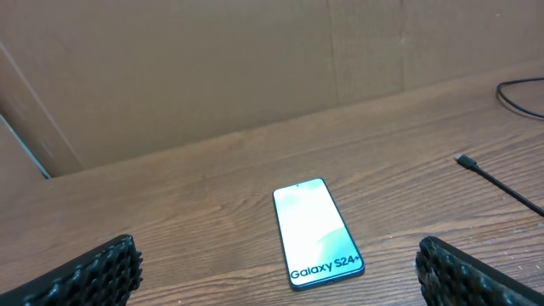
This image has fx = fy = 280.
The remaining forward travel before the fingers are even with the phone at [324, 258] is 14 cm.
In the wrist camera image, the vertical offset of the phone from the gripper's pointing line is 15 cm down.
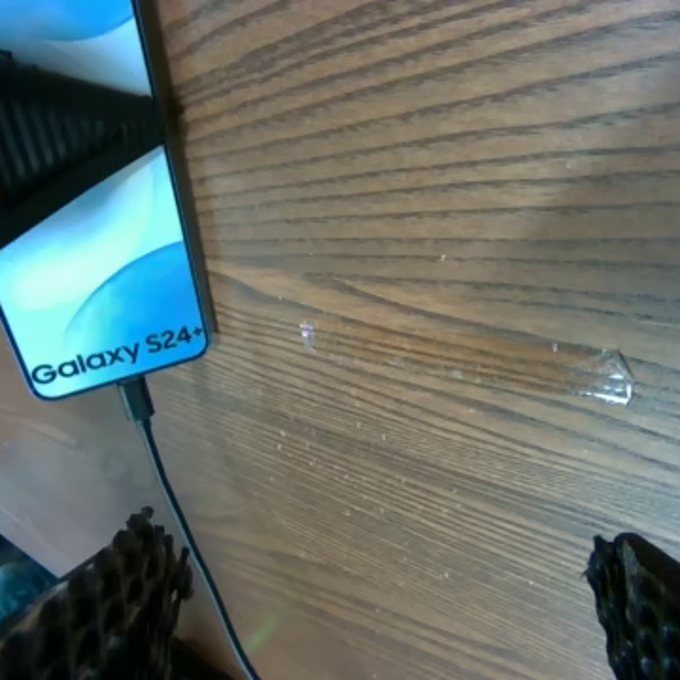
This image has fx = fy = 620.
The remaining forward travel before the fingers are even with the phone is 16 cm.
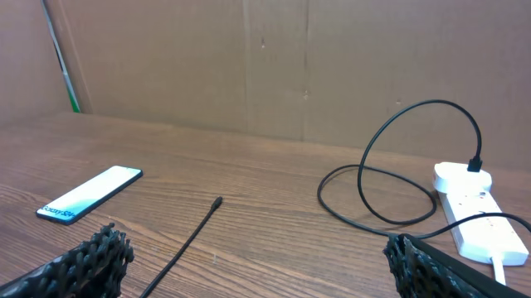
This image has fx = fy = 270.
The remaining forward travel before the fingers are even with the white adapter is 16 cm.
